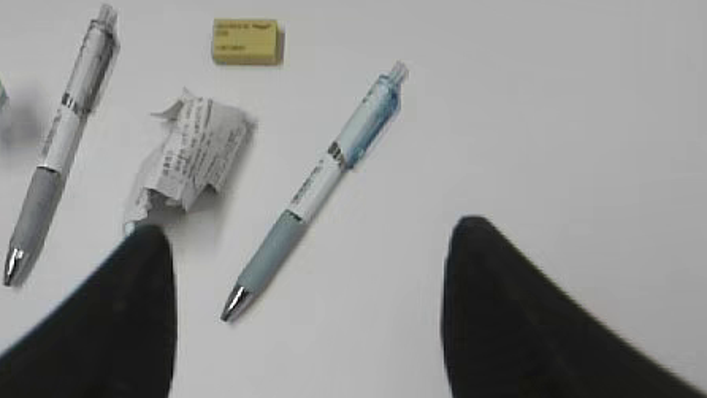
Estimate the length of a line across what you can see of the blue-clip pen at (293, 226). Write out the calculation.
Real span ≈ 14.4 cm
Opposite edges: (227, 320), (406, 68)
Apparent span = √((406 - 227)² + (320 - 68)²) = 309 px
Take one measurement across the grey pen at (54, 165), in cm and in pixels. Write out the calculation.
Real span ≈ 14.4 cm
Opposite edges: (10, 283), (114, 9)
Apparent span = √((114 - 10)² + (283 - 9)²) = 293 px
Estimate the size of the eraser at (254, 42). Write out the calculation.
Real span ≈ 3.2 cm
Opposite edges: (213, 42), (278, 42)
Apparent span = 278 - 213 = 65 px
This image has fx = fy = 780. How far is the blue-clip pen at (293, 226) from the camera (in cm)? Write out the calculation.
Depth = focal length × real span / apparent span = 780 × 14.4 / 309 = 36.3 cm
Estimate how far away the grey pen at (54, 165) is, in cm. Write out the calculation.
Depth = focal length × real span / apparent span = 780 × 14.4 / 293 = 38.3 cm
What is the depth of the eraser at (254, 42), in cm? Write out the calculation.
Depth = focal length × real span / apparent span = 780 × 3.2 / 65 = 38.4 cm
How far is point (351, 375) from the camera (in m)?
0.32
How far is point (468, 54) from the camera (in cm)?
38.2
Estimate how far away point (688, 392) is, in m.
0.07
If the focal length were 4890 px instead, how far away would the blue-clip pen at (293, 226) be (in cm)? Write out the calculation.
Depth = focal length × real span / apparent span = 4890 × 14.4 / 309 = 227.9 cm
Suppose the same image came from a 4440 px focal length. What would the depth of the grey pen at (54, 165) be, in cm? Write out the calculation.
Depth = focal length × real span / apparent span = 4440 × 14.4 / 293 = 218.2 cm
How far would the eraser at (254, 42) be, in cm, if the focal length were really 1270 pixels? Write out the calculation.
Depth = focal length × real span / apparent span = 1270 × 3.2 / 65 = 62.5 cm
